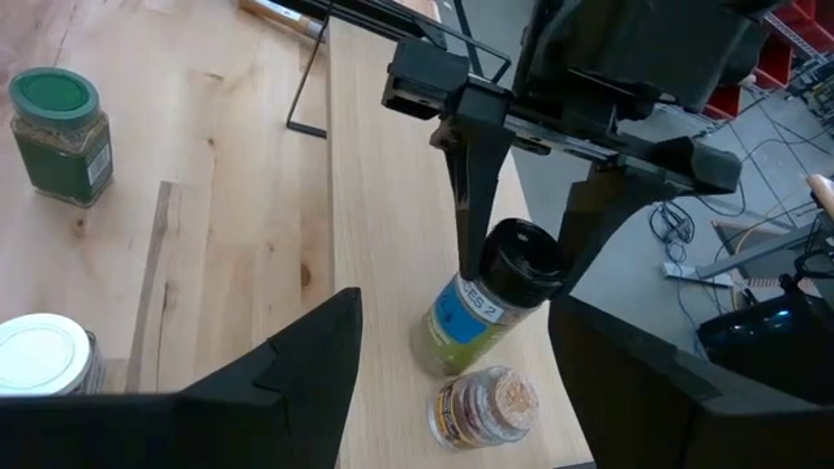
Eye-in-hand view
Suppose someone nudged the green lid farther from the gripper. In the camera's view, would it shift right or left?
left
From the camera's point of view, which way should the gripper move to get away from the green lid, left or right?
right
Which image half, left or right, should the arm drop a lid in so it shares a side with the green-lidded oregano jar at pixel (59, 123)?
left
To get closer to the green-lidded oregano jar, which way should the gripper slide sideways in the camera's view, right or left?
left
